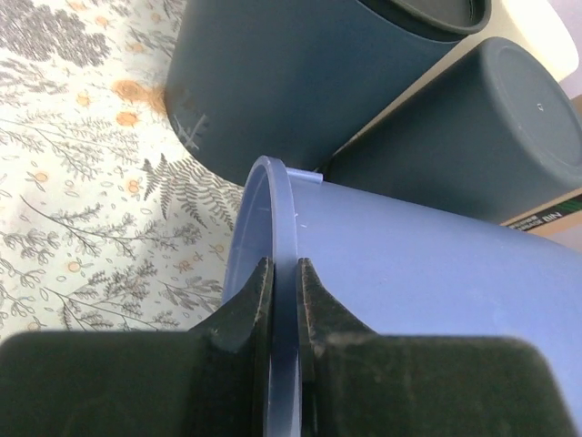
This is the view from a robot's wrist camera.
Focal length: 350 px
Question: In terms of distance to the camera, which is greater: pixel column 370, row 295 or pixel column 95, row 315? Answer in JSON.
Answer: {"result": "pixel column 95, row 315"}

Question: From where the camera sits, does pixel column 395, row 319 lie nearer than pixel column 424, row 204? Answer in JSON.
Answer: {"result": true}

Question: I'd like to know which is nearer the camera: pixel column 543, row 260 or pixel column 295, row 292. Answer in JSON.
Answer: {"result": "pixel column 295, row 292"}

Question: depth of pixel column 288, row 303
Report lengths in m. Answer in JSON.
Answer: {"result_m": 0.132}

